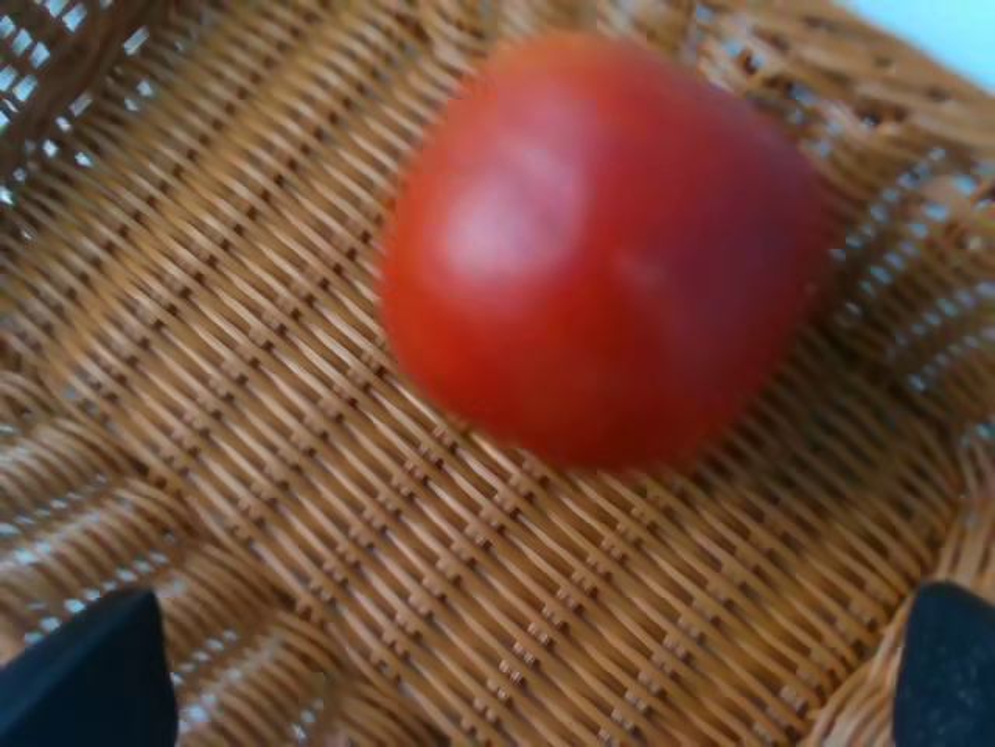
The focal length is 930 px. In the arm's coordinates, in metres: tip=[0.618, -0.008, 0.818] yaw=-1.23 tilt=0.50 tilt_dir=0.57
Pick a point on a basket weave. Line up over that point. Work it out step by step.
Basket weave: pixel (233, 391)
Going straight down, the gripper lands at: (565, 554)
Gap right in the picture ≈ -0.081 m
Gap up in the picture ≈ 0.040 m
Picture right, in the arm's axes = (cos(yaw), sin(yaw)) = (cos(-1.23), sin(-1.23)) = (0.334, -0.942)
Picture up, in the arm's axes = (-sin(yaw), cos(yaw)) = (0.942, 0.334)
Move = gap right × picture right + gap up × picture up = -0.081 × (0.334, -0.942) + 0.040 × (0.942, 0.334) = (0.011, 0.090) m
New position = tip + move = (0.618, -0.008) + (0.011, 0.090) = (0.629, 0.082) m
Distance to move = √(0.011² + 0.090²) = 0.091 m
Already lined up (within 0.02 m)? 0.091 ≥ 0.02, so no
